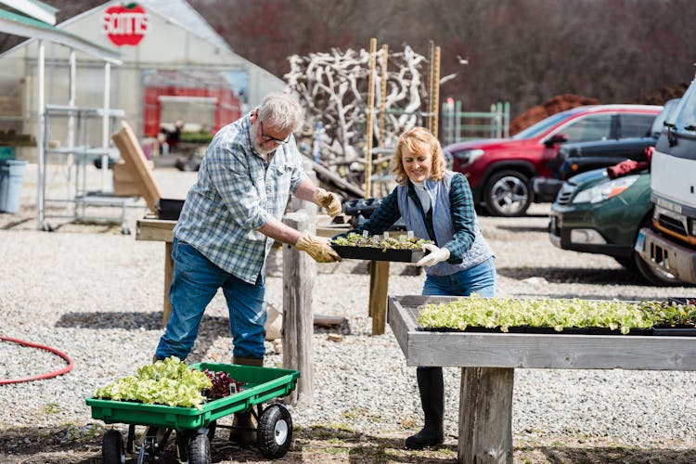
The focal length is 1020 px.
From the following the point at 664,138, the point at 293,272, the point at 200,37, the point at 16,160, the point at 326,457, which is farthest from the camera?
the point at 200,37

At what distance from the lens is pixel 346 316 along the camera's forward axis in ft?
27.8

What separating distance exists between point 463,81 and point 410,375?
36358 millimetres

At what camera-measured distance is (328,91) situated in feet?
56.1

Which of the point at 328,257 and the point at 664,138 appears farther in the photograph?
the point at 664,138

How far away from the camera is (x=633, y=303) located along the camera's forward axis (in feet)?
15.8

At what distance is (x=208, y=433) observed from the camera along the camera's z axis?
4.69 meters

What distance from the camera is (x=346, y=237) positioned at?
5121 mm

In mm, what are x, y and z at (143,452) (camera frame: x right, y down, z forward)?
(-878, 946, 4387)

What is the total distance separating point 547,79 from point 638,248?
1420 inches

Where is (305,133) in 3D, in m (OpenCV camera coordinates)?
(-0.67, -1.56, 16.14)

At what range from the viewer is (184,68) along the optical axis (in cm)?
2908

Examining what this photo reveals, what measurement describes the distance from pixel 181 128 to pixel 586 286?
23351 mm

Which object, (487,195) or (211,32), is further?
(211,32)

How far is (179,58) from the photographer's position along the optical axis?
28.8 meters

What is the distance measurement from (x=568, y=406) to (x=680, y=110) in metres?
3.16

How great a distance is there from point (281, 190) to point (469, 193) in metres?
0.92

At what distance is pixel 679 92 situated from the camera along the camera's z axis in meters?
36.1

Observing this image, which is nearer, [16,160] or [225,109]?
[16,160]

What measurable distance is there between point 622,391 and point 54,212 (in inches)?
479

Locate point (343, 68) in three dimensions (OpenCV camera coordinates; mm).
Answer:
(-70, -2751, 17172)

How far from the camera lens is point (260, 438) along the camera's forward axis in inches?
187

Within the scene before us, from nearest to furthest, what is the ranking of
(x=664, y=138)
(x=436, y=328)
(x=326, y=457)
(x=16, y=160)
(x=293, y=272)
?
(x=436, y=328) < (x=326, y=457) < (x=293, y=272) < (x=664, y=138) < (x=16, y=160)
